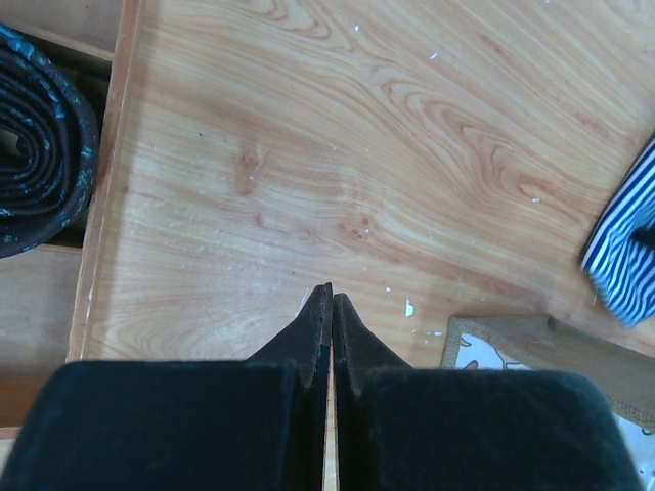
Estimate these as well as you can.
The point at (193, 425) further away than the point at (220, 145)? True or false?

false

Find the depth of the point at (113, 261). Answer in mm. Leave out the unit.

222

Estimate, in the real 3D scene, the distance from the point at (113, 261) to the point at (441, 300). Answer in mm. Leave out the unit.

244

